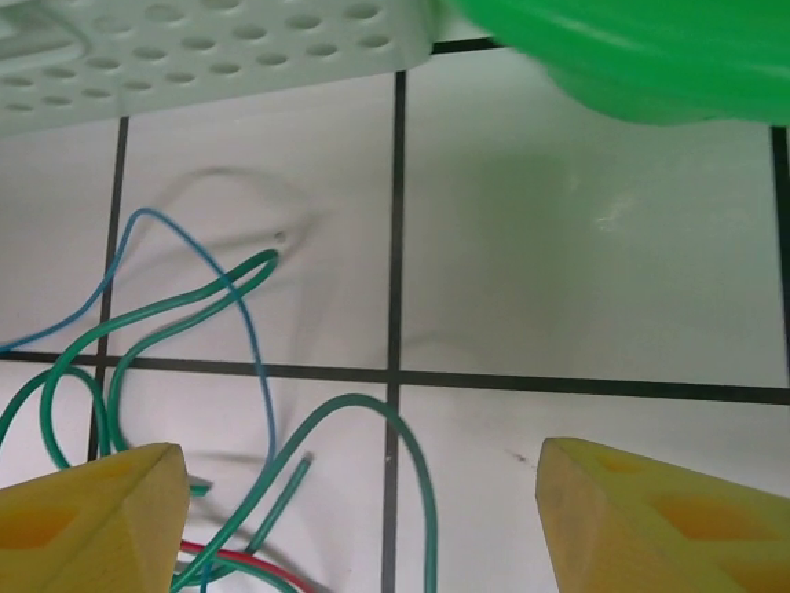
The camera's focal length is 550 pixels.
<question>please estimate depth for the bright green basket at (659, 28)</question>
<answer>approx. 57 mm</answer>
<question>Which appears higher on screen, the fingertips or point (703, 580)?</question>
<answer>the fingertips</answer>
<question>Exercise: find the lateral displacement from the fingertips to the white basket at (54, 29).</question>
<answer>left: 73 mm</answer>
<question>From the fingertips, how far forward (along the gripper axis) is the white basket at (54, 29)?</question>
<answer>approx. 72 mm</answer>
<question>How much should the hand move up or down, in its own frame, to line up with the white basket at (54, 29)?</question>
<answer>up: 66 mm</answer>
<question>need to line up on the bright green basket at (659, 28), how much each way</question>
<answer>right: 31 mm and up: 70 mm</answer>
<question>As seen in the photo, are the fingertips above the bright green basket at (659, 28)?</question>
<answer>no</answer>
